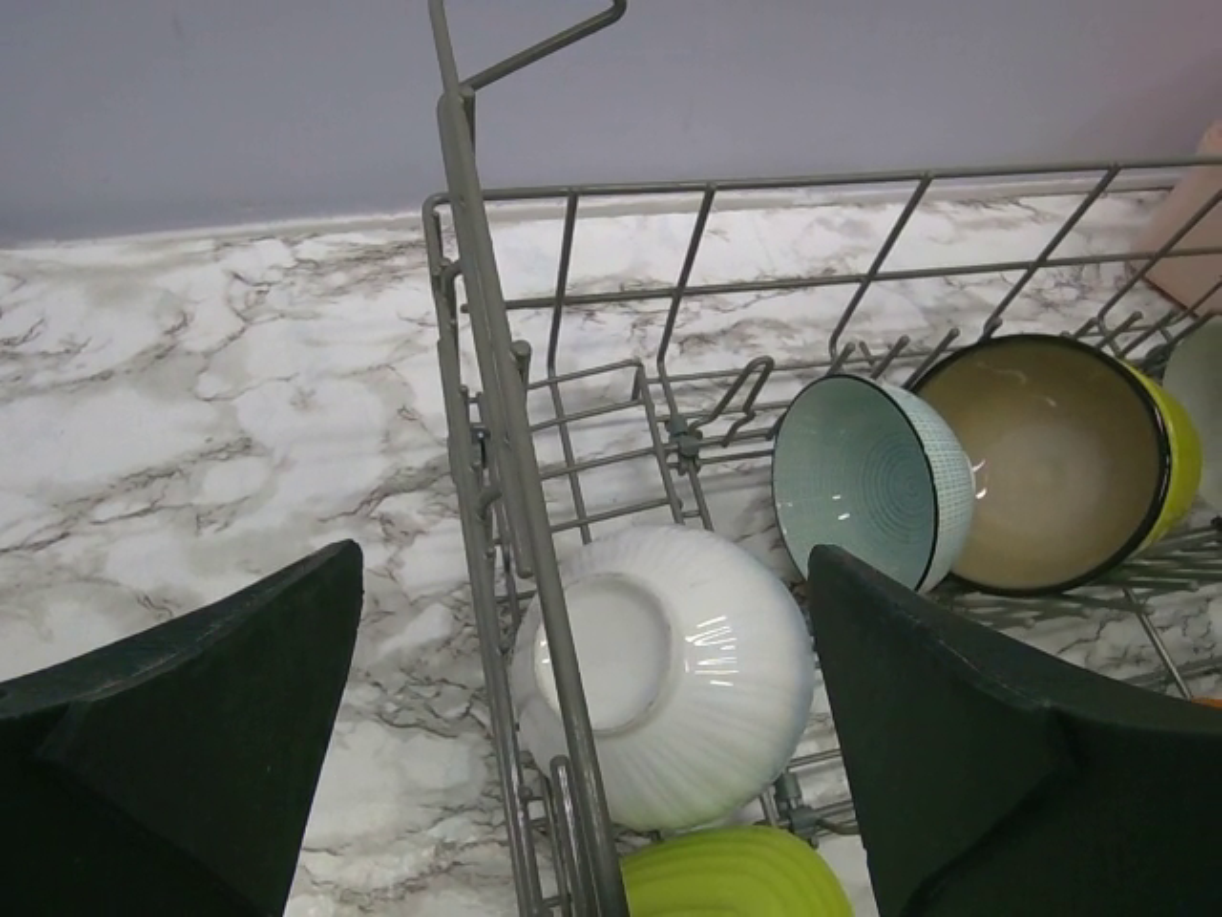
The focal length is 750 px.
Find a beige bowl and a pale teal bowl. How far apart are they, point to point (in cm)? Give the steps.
Beige bowl: pixel (1058, 428), depth ≈ 37.1 cm
Pale teal bowl: pixel (871, 472), depth ≈ 33.9 cm
Difference in the image plane ≈ 10.8 cm
Depth difference = 37.1 - 33.9 = 3.2 cm
Straight-line distance = √(difference in the image plane² + depth difference²) = √(10.8² + 3.2²) = 11.3 cm
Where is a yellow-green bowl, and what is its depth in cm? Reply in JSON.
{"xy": [749, 870], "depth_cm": 24.6}
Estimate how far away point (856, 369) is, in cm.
50.1
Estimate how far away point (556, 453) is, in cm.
43.8
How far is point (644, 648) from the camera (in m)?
0.251
